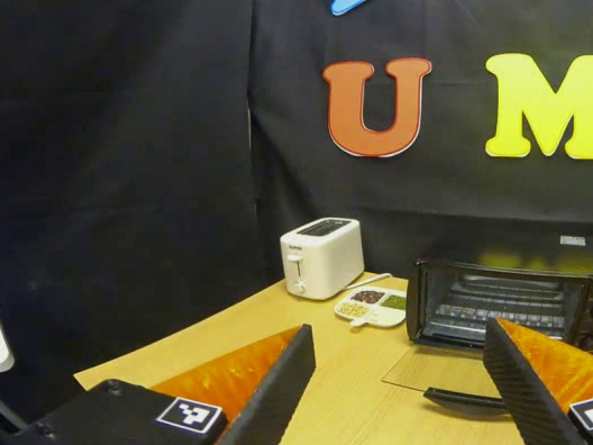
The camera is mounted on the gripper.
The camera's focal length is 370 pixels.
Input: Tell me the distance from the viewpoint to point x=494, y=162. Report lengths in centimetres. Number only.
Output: 70.1
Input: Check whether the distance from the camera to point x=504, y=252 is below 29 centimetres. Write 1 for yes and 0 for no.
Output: 0
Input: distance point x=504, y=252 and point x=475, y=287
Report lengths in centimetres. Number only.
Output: 19.9
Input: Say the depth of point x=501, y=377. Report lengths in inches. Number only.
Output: 4.4
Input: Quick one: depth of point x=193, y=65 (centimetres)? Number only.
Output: 83.4
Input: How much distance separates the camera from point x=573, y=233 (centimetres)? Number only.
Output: 61.8
